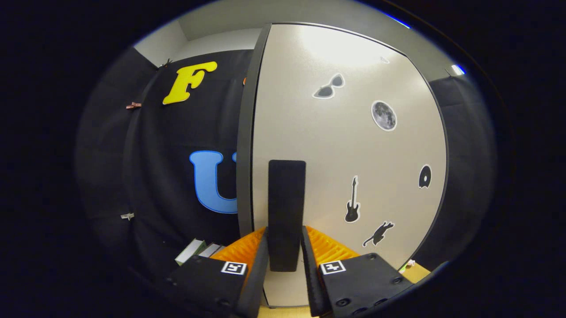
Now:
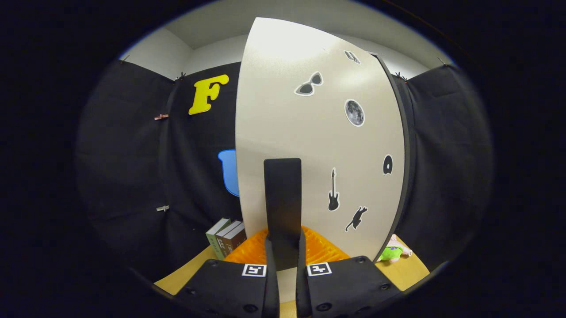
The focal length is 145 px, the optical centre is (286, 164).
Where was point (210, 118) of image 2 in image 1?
[189, 110]
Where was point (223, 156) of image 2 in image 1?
[196, 157]
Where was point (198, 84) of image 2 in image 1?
[182, 70]
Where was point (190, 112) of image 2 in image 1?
[164, 101]
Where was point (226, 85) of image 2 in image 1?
[213, 73]
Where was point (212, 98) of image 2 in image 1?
[193, 86]
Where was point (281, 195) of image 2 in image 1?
moved
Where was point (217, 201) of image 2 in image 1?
[188, 213]
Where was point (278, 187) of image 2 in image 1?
moved
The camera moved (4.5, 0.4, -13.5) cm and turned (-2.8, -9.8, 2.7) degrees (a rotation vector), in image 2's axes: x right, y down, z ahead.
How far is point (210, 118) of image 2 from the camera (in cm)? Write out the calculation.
In image 1: (189, 110)
Lens distortion: too large to triangulate
Depth by eye ≈ 70.8 cm
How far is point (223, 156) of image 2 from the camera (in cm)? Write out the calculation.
In image 1: (196, 157)
Lens distortion: too large to triangulate
Depth by eye ≈ 76.2 cm
